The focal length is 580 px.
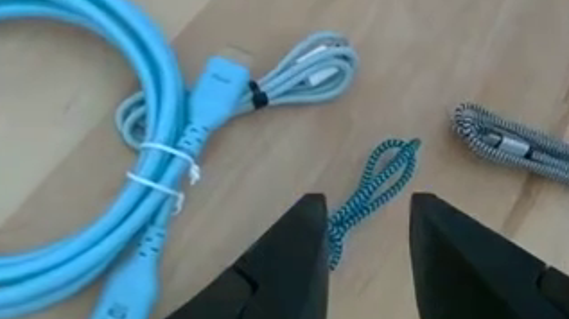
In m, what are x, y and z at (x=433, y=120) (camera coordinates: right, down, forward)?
(0.078, -0.020, 0.302)

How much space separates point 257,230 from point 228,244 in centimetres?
1.4

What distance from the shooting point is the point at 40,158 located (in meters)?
0.246

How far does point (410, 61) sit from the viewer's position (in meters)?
0.306

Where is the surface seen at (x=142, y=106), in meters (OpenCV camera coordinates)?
(-0.061, -0.023, 0.253)

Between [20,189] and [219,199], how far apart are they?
3.19 inches

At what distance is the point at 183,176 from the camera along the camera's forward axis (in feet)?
0.771

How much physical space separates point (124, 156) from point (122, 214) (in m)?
0.038

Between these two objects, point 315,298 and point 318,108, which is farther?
point 318,108

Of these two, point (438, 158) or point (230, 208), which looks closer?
point (230, 208)

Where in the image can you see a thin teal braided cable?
(365,181)

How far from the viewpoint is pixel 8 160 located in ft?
0.794

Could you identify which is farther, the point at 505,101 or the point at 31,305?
the point at 505,101

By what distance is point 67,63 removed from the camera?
257 mm

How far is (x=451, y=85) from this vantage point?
1.017ft

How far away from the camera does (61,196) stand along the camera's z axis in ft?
0.803

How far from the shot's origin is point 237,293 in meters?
0.069

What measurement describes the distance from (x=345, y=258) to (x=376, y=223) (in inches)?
0.92
